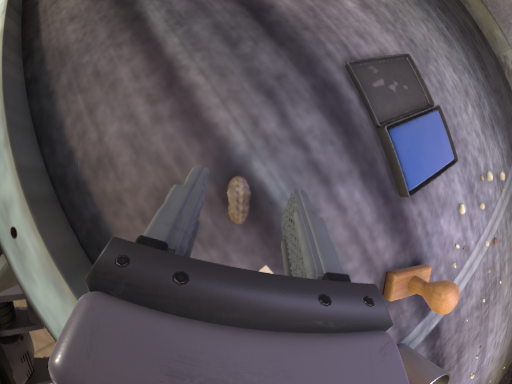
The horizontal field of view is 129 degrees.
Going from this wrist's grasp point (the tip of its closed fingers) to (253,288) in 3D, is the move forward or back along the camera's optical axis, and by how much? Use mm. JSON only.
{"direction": "back", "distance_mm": 93}

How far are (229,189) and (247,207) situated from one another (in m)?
0.018

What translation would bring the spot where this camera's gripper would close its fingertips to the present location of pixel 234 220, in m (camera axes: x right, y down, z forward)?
(-0.010, 0.018, 0.010)

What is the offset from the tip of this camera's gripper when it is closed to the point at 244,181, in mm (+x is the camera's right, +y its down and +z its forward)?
(-2, -10, 9)

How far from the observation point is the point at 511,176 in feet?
0.816

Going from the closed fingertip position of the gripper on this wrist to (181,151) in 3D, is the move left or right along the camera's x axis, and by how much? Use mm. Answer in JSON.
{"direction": "left", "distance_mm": 53}

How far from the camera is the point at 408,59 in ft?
0.660

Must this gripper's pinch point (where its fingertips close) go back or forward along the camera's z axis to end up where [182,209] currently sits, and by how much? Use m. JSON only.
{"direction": "back", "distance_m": 0.055}

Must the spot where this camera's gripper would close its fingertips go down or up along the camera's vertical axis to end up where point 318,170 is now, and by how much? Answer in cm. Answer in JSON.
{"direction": "up", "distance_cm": 2.1}

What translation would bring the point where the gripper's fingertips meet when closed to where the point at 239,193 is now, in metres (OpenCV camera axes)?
(-0.006, -0.001, 0.006)

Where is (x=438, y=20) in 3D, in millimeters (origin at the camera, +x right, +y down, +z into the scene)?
(323, -304, 225)

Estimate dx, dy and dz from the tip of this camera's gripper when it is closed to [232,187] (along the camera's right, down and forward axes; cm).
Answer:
(-1.1, -0.6, 0.8)

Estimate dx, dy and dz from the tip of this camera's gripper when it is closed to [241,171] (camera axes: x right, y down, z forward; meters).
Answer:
(-0.005, -0.019, 0.023)

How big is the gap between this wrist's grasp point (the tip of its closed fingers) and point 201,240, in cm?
5.4

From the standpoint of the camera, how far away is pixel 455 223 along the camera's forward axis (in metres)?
0.213

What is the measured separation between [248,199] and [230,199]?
1.3cm

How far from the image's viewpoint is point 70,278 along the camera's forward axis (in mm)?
120

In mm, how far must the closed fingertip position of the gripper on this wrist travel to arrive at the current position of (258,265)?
63

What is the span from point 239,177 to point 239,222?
0.033 m

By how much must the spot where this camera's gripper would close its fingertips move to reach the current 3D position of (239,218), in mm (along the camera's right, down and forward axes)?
(-6, 16, 9)
